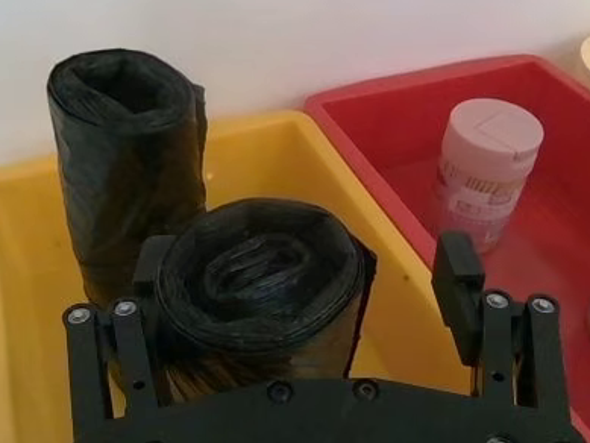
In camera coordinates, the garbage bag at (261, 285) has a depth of 14.9 centimeters.
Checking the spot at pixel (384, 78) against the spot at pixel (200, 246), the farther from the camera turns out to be the spot at pixel (384, 78).
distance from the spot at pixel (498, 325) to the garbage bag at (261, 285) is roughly 5.9 centimeters
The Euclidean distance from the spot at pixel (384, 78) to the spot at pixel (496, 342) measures 27.9 centimeters.
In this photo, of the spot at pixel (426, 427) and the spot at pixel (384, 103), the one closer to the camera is the spot at pixel (426, 427).
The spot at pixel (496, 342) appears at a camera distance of 14.4 centimeters.
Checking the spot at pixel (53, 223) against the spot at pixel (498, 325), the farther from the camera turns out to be the spot at pixel (53, 223).
